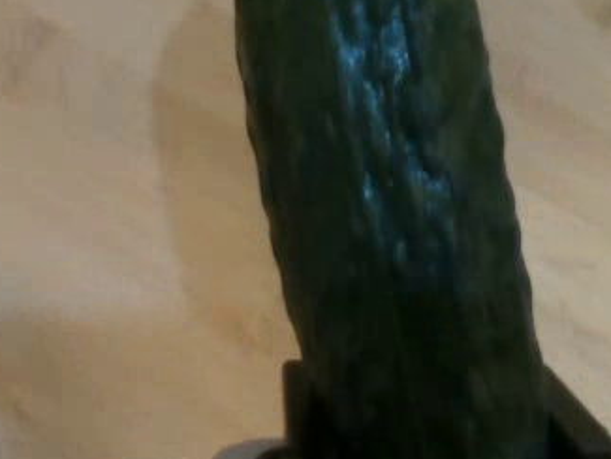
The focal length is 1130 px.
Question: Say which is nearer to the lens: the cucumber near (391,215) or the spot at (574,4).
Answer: The cucumber near (391,215)

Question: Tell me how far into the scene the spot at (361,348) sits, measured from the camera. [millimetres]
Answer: About 142mm

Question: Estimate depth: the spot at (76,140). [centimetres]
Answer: About 31.3cm

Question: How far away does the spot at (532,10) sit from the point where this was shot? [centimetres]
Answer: About 30.4cm

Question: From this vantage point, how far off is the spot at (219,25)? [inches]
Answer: About 12.2in

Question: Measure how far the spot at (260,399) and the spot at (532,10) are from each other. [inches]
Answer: About 4.9in

